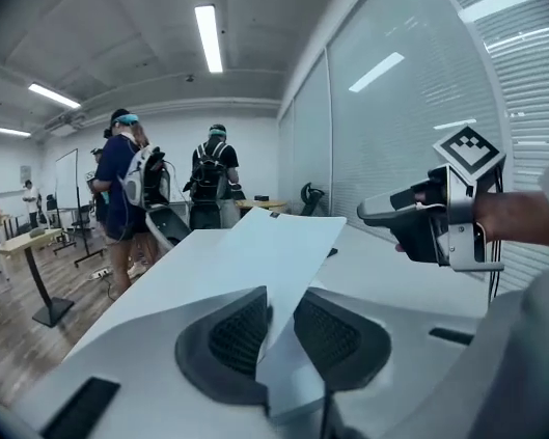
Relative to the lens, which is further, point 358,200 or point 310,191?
point 310,191

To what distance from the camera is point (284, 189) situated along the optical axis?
269.0 cm

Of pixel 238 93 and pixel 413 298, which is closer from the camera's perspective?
pixel 413 298

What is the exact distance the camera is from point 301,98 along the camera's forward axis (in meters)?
1.684

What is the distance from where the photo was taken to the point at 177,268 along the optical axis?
45.8 cm

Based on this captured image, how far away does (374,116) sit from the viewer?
0.681 metres

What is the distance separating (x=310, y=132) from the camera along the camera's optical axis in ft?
4.993

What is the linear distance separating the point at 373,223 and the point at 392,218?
0.029m

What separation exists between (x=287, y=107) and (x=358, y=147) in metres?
2.017

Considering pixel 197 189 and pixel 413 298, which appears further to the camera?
pixel 197 189

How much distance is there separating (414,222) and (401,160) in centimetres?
67.0

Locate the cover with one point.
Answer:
(257, 262)

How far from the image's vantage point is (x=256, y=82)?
2676 millimetres

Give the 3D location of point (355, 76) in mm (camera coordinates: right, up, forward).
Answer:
(536, 953, 734)

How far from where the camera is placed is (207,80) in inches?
98.22

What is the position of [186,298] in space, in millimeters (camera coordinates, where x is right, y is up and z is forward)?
(-208, -187, 323)

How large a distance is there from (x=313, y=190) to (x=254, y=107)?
263.9cm

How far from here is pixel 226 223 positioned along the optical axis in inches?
56.07
